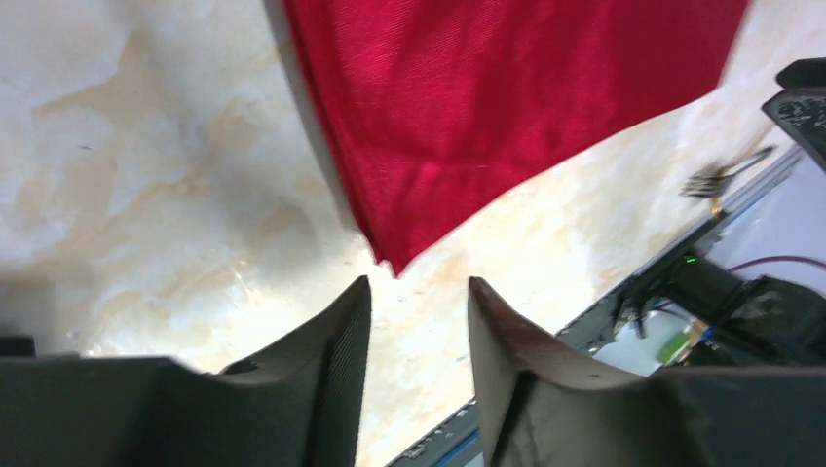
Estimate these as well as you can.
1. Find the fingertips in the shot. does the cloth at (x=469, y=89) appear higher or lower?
higher
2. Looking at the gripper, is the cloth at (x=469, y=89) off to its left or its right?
right
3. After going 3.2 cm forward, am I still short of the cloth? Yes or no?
yes
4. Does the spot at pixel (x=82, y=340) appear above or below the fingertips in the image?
below
